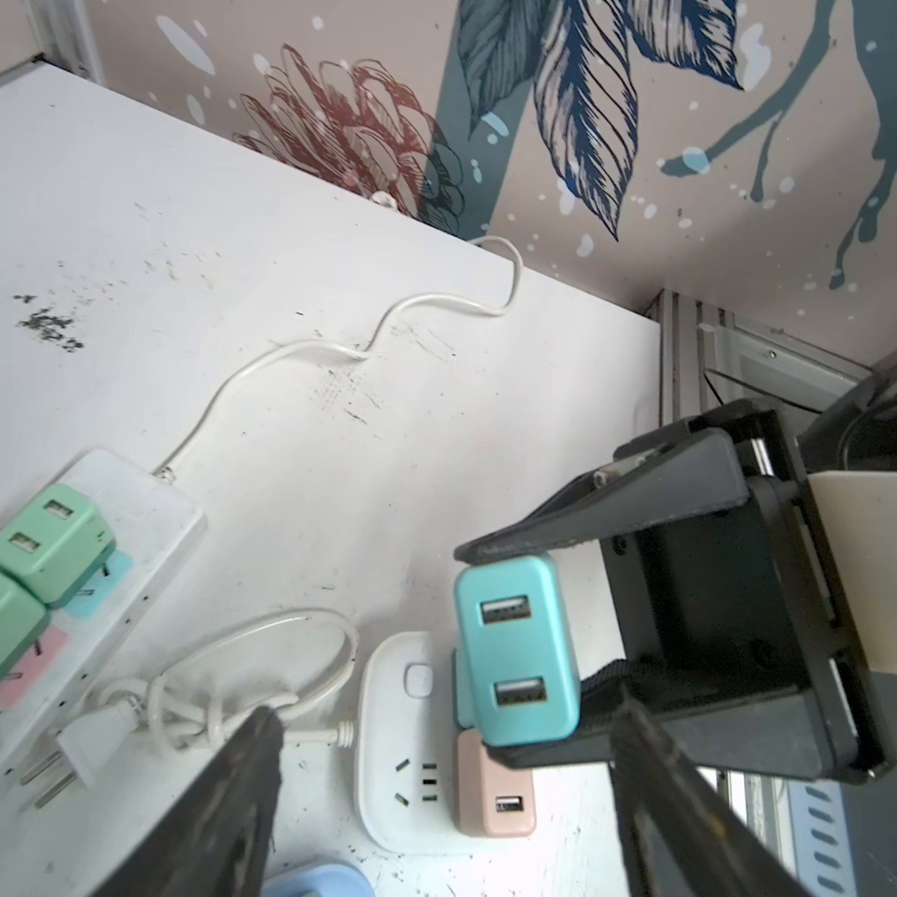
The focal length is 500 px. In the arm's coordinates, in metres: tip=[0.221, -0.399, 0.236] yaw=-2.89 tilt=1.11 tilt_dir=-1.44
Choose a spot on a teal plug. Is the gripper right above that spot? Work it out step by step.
Teal plug: pixel (514, 652)
Going straight down, the gripper lands at: (351, 794)
Offset right in the picture ~ 0.022 m
Offset up in the picture ~ 0.018 m
Picture right, in the arm's axes = (cos(yaw), sin(yaw)) = (cos(-2.89), sin(-2.89)) = (-0.969, -0.249)
Picture up, in the arm's axes = (-sin(yaw), cos(yaw)) = (0.249, -0.969)
Move = offset right * picture right + offset up * picture up = 0.022 * (-0.969, -0.249) + 0.018 * (0.249, -0.969) = (-0.017, -0.023) m
Target = tip + move = (0.221, -0.399) + (-0.017, -0.023) = (0.204, -0.422) m
Distance to move = sqrt((-0.017)**2 + (-0.023)**2) = 0.029 m
Lined up (within 0.02 m)? 0.029 >= 0.02, so no
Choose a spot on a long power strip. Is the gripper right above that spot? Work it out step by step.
Long power strip: pixel (165, 505)
Going straight down, the gripper lands at: (351, 794)
Offset right in the picture ~ -0.121 m
Offset up in the picture ~ 0.131 m
Picture right, in the arm's axes = (cos(yaw), sin(yaw)) = (cos(-2.89), sin(-2.89)) = (-0.969, -0.249)
Picture up, in the arm's axes = (-sin(yaw), cos(yaw)) = (0.249, -0.969)
Move = offset right * picture right + offset up * picture up = -0.121 * (-0.969, -0.249) + 0.131 * (0.249, -0.969) = (0.150, -0.097) m
Target = tip + move = (0.221, -0.399) + (0.150, -0.097) = (0.371, -0.496) m
Distance to move = sqrt(0.150**2 + (-0.097)**2) = 0.179 m
Lined up (within 0.02 m)? 0.179 >= 0.02, so no
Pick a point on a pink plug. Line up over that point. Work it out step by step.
Pink plug: pixel (492, 783)
Going straight down, the gripper lands at: (351, 794)
Offset right in the picture ~ 0.057 m
Offset up in the picture ~ 0.001 m
Picture right, in the arm's axes = (cos(yaw), sin(yaw)) = (cos(-2.89), sin(-2.89)) = (-0.969, -0.249)
Picture up, in the arm's axes = (-sin(yaw), cos(yaw)) = (0.249, -0.969)
Move = offset right * picture right + offset up * picture up = 0.057 * (-0.969, -0.249) + 0.001 * (0.249, -0.969) = (-0.055, -0.015) m
Target = tip + move = (0.221, -0.399) + (-0.055, -0.015) = (0.166, -0.414) m
Distance to move = sqrt((-0.055)**2 + (-0.015)**2) = 0.057 m
Already lined up (within 0.02 m)? 0.057 >= 0.02, so no
